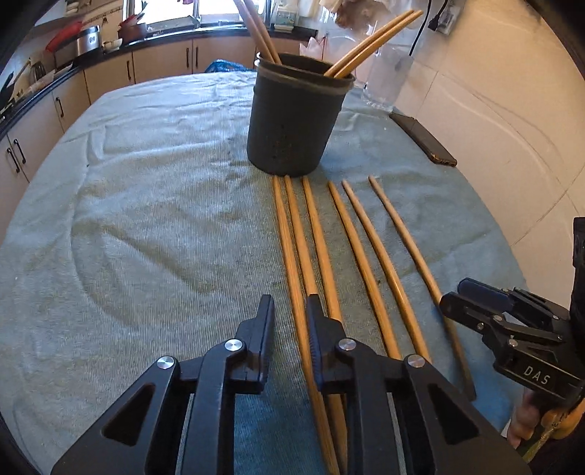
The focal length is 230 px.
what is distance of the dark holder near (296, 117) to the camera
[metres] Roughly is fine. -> 0.15 metres
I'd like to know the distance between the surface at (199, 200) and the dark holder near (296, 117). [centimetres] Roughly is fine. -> 10 centimetres
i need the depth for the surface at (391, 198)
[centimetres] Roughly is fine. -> 22 centimetres
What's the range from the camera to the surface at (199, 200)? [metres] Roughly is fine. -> 0.17 metres
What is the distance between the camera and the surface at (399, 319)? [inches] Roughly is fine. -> 6 inches
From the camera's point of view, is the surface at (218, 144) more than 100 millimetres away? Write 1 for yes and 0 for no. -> 1
